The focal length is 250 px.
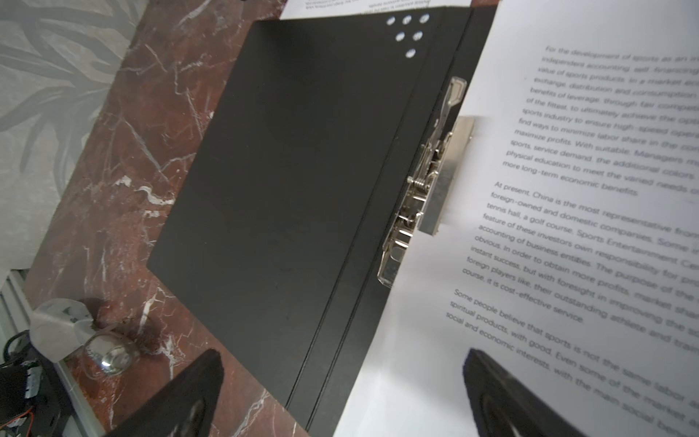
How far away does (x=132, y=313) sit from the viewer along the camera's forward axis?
11.14 inches

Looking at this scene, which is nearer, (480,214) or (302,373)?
(480,214)

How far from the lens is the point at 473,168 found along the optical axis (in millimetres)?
154

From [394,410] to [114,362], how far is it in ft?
0.817

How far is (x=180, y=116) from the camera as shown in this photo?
1.118ft

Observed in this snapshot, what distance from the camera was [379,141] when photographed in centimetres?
19.2

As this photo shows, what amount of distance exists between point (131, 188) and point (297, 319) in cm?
33.7

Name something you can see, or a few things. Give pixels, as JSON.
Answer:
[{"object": "clip", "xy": [427, 181]}]

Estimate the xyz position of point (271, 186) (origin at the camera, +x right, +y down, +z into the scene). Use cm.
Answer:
(-6.4, -2.9, 23.0)

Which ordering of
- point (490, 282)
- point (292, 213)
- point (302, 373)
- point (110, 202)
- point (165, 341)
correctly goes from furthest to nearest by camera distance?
point (110, 202)
point (165, 341)
point (292, 213)
point (302, 373)
point (490, 282)

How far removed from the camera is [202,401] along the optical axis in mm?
82

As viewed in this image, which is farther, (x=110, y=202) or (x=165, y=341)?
(x=110, y=202)

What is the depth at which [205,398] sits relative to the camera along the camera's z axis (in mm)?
83

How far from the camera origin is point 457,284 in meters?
0.144

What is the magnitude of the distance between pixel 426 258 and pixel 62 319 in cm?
44.1

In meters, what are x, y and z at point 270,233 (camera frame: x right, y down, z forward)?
(-0.062, 0.011, 0.218)

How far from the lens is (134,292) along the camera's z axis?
29.0 cm

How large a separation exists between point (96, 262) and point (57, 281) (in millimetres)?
118
